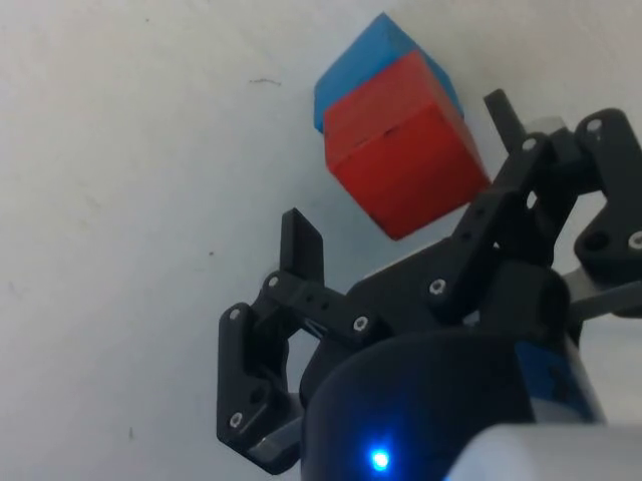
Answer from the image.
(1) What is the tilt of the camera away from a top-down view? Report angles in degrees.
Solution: roughly 39°
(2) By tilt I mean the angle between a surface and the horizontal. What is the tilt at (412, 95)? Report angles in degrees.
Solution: roughly 89°
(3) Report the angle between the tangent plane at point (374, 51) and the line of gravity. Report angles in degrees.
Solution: roughly 2°
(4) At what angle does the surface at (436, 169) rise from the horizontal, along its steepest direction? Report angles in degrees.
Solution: roughly 3°
